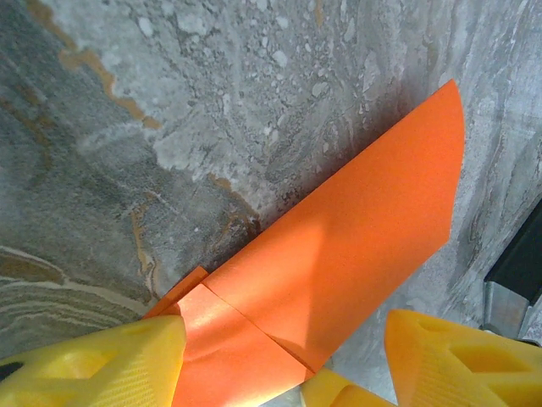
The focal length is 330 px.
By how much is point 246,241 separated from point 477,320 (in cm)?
42.0

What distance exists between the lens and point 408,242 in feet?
0.481

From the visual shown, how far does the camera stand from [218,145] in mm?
77

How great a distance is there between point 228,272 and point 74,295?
0.038 metres

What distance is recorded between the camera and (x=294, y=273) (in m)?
0.110

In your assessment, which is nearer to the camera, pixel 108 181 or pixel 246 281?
pixel 108 181

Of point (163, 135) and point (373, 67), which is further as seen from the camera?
point (373, 67)

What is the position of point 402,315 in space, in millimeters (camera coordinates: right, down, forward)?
(32, 28, 82)

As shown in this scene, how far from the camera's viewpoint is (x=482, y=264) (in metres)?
0.297

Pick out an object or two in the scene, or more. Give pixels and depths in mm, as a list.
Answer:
- paper (339, 255): 120 mm

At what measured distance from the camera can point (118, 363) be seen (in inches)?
2.52

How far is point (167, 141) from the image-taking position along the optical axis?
0.069 meters

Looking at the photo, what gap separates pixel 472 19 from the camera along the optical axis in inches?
4.82

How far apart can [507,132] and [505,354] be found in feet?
0.581

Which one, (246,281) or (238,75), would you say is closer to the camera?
(238,75)

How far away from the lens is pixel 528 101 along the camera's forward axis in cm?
19.8

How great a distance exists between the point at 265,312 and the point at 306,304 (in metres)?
0.019

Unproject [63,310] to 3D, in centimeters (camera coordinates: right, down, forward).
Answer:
(-4.5, 2.3, 7.0)
